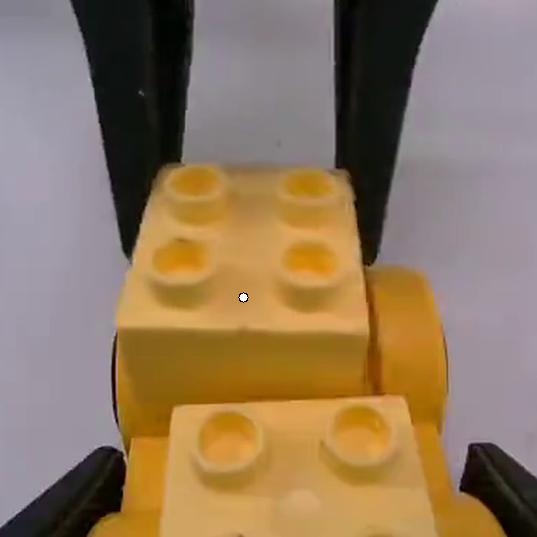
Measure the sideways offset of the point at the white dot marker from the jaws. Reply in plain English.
Looks like 0.008 metres to the left.
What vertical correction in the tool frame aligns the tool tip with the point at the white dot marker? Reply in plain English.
Looks like 0.037 metres up.
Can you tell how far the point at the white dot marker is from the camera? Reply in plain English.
Roughly 0.076 metres from the viewpoint.
